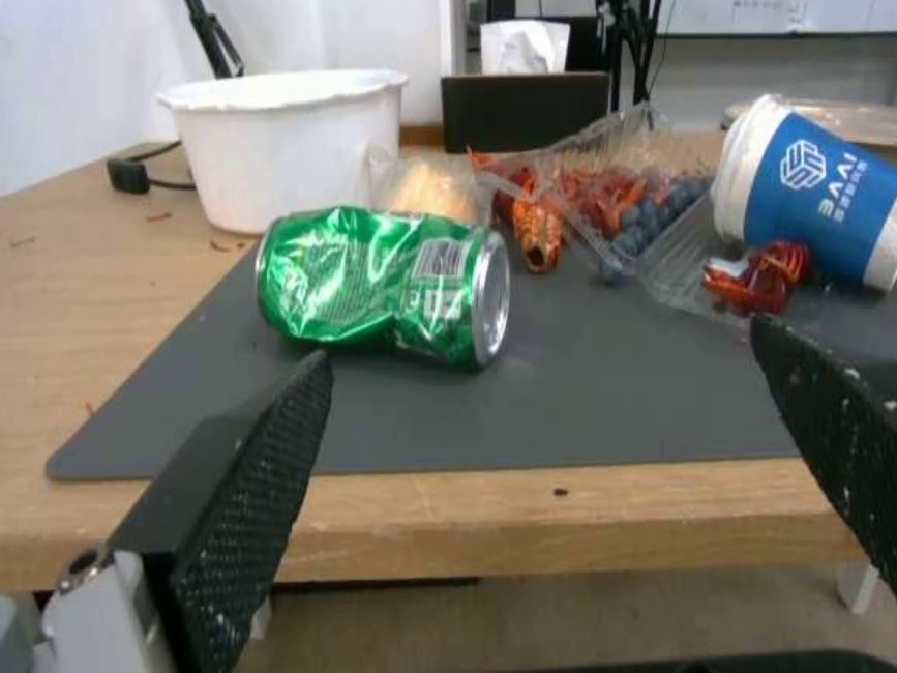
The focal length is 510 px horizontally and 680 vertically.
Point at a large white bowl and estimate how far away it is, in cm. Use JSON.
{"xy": [274, 143], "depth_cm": 41.0}
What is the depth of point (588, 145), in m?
0.419
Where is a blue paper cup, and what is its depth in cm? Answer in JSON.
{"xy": [791, 182], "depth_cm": 34.3}
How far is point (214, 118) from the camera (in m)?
0.402
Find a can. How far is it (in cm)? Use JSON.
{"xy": [360, 278], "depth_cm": 28.5}
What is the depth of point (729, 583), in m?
1.111
